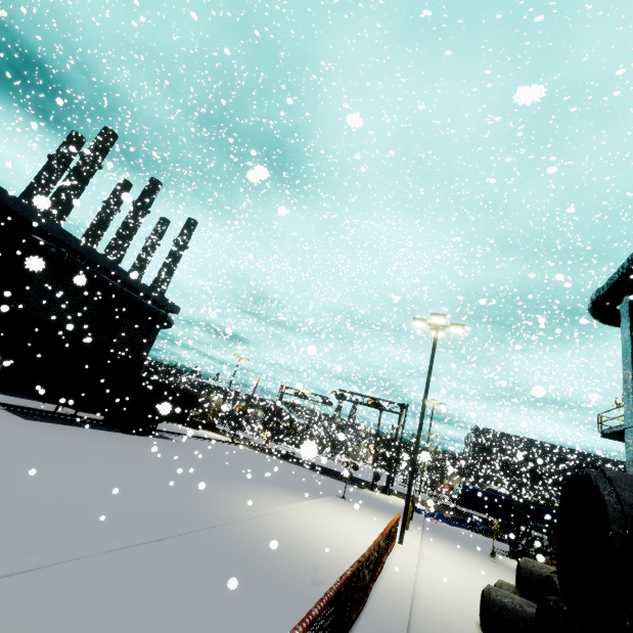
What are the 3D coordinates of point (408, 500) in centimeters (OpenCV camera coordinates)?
(386, 776, 1376)

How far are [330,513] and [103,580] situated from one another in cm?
1174

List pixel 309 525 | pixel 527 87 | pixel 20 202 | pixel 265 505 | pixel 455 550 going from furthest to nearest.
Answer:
pixel 20 202 → pixel 455 550 → pixel 265 505 → pixel 309 525 → pixel 527 87

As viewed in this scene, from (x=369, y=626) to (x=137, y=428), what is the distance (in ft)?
66.6

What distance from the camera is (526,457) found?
6366cm

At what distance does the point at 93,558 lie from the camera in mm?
5441

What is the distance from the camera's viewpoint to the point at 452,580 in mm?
11124

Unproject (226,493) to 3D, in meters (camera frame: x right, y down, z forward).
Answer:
(-3.82, 7.50, 13.84)

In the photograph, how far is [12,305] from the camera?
20358mm

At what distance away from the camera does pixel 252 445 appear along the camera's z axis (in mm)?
39104

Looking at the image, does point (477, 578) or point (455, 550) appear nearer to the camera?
point (477, 578)

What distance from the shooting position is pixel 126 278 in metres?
26.2

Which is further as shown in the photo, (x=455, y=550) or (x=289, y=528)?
(x=455, y=550)

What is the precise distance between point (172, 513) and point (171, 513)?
0.11 ft

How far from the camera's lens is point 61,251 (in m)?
21.2

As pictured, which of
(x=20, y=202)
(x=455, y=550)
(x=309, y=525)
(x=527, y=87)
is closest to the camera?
(x=527, y=87)

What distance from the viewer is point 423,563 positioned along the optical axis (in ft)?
39.5

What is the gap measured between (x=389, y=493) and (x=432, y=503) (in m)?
29.5

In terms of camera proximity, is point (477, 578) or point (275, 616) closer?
point (275, 616)

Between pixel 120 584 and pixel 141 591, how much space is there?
0.35m

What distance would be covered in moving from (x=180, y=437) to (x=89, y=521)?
2281 cm

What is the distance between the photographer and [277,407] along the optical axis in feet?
159

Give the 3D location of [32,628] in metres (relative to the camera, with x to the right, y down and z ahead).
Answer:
(-3.21, 3.52, 3.69)
